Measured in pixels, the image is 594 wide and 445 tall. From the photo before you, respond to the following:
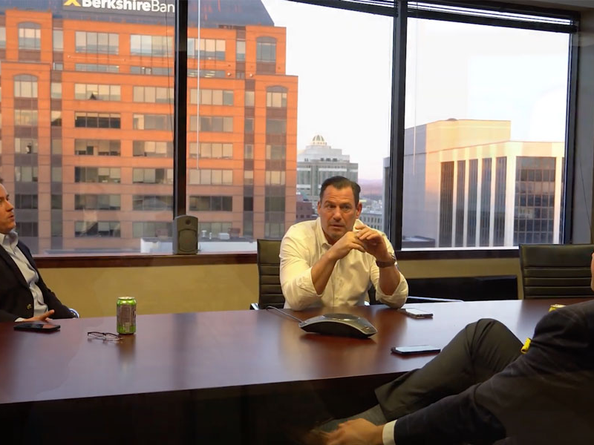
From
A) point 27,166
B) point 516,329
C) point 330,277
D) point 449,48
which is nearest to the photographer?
point 516,329

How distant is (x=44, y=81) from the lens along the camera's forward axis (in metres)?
4.26

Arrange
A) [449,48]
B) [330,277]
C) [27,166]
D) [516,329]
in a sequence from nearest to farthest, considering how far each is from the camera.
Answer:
[516,329] → [330,277] → [27,166] → [449,48]

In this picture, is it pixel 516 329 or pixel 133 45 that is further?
pixel 133 45

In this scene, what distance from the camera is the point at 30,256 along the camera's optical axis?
10.0 ft

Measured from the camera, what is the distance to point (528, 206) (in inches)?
198

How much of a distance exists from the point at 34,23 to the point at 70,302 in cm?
196

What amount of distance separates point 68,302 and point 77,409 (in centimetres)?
293

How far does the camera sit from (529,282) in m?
3.36

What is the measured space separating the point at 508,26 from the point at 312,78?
69.6 inches

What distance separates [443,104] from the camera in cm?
517

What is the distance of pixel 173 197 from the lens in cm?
460

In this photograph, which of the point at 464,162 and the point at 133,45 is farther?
the point at 464,162

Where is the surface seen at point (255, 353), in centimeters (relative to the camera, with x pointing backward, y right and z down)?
(-183, -13, 39)

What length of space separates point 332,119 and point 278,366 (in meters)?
3.44

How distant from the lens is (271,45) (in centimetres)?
476

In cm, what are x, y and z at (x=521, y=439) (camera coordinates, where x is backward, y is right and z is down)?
(-136, 50, 49)

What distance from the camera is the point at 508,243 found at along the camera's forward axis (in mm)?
5202

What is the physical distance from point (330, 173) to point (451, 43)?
4.96 feet

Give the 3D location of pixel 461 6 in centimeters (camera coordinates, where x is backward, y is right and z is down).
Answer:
(-509, 138, -181)

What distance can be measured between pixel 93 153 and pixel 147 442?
124 inches

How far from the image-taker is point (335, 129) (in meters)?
4.90

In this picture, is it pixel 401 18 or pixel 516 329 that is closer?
pixel 516 329
